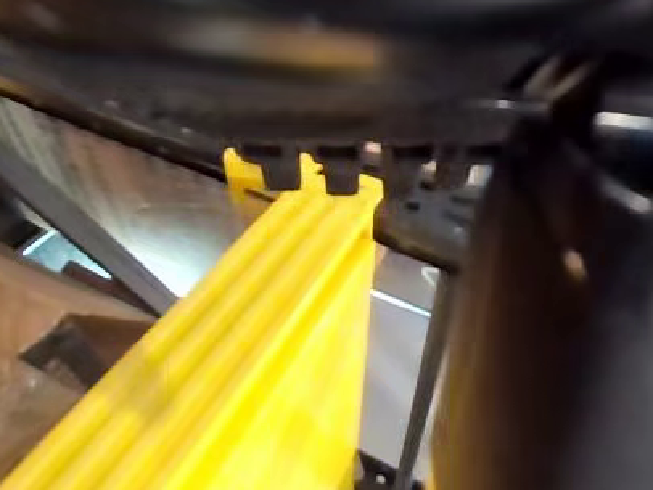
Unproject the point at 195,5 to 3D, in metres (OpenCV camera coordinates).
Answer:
(-0.011, -0.021, 0.045)

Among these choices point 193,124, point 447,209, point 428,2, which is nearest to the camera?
point 428,2

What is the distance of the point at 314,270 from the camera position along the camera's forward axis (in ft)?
0.690

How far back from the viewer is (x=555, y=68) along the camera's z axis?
0.049 metres

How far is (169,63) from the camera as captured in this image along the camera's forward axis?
50mm

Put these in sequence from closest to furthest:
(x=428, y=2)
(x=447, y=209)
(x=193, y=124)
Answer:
(x=428, y=2) → (x=193, y=124) → (x=447, y=209)

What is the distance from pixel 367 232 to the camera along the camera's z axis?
0.772 feet

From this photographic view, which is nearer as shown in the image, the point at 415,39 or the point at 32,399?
the point at 415,39

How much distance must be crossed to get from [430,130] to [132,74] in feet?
0.111

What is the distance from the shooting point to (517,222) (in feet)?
0.178

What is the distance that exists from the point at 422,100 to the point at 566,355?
3.2 cm

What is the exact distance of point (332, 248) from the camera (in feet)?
0.714

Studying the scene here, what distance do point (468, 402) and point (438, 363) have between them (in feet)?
0.907

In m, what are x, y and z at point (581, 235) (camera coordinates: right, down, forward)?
(0.025, -0.001, 0.045)

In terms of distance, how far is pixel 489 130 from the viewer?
0.058m

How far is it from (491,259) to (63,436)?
16.5cm

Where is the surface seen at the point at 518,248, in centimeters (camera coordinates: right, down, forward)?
(2.2, 0.0, 5.4)

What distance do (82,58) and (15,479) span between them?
159 mm

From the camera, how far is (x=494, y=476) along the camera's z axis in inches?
2.31

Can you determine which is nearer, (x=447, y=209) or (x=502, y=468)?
(x=502, y=468)

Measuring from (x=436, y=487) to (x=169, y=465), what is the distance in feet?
0.359

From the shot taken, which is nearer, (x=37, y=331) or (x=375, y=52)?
(x=375, y=52)

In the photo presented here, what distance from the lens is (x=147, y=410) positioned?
174mm
